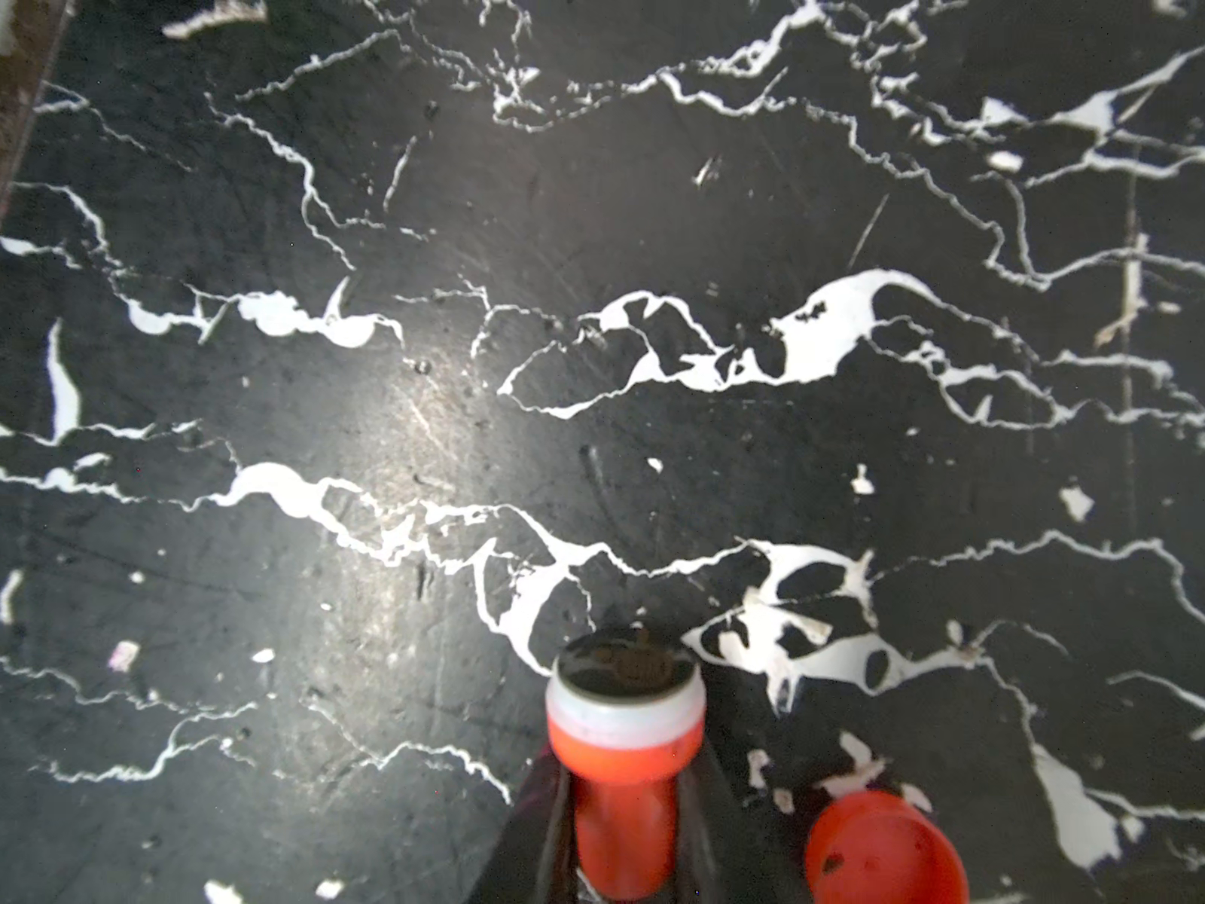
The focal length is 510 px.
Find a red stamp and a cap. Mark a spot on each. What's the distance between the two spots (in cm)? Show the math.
Red stamp: at (626, 743), depth ≈ 7.3 cm
Cap: at (886, 850), depth ≈ 9.2 cm
Offset in the image plane ≈ 5.5 cm
Depth offset = 9.2 - 7.3 = 1.9 cm
Straight-line distance = sqrt(offset in the image plane^2 + depth offset^2) = sqrt(5.5^2 + 1.9^2) = 5.8 cm
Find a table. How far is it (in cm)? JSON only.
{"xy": [397, 391], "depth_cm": 10.1}
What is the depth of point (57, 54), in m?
0.105
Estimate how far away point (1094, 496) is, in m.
0.098
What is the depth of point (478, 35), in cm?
10.5
